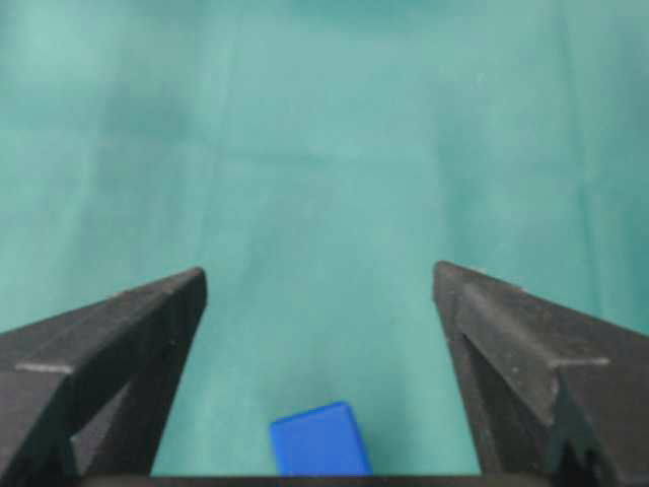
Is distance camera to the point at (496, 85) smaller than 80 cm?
Yes
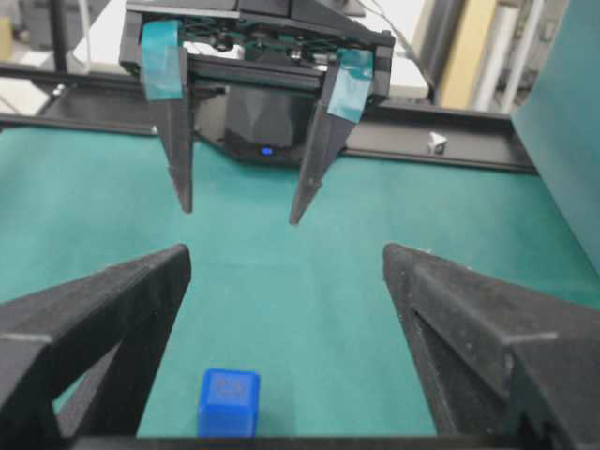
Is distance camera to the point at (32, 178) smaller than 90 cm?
Yes
